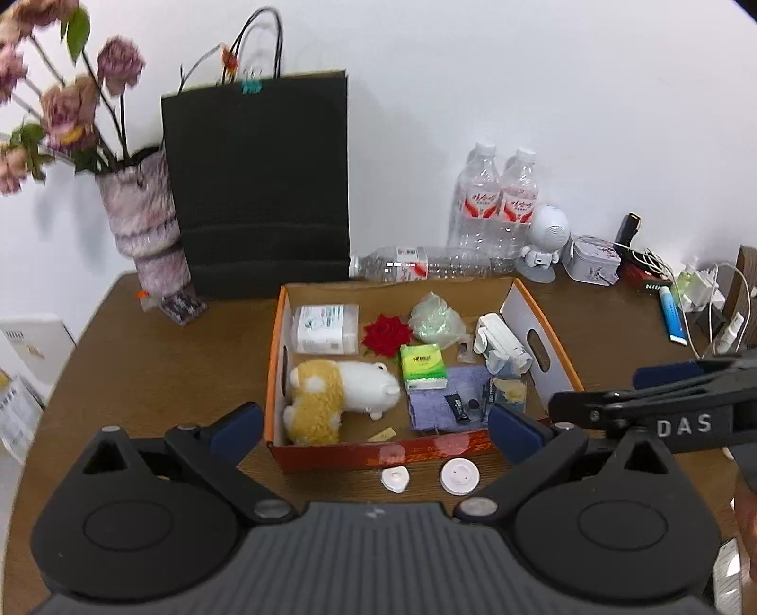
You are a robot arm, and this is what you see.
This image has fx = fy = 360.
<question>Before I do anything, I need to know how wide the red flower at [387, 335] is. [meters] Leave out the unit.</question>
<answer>0.057</answer>
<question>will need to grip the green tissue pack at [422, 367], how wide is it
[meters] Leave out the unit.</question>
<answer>0.051</answer>
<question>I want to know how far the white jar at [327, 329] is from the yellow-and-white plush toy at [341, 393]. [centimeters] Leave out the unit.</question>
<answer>9.7</answer>
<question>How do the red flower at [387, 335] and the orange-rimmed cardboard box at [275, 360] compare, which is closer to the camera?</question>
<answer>orange-rimmed cardboard box</answer>
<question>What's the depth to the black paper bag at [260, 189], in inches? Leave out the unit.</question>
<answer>16.9</answer>
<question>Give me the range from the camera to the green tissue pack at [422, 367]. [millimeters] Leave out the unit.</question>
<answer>408</answer>
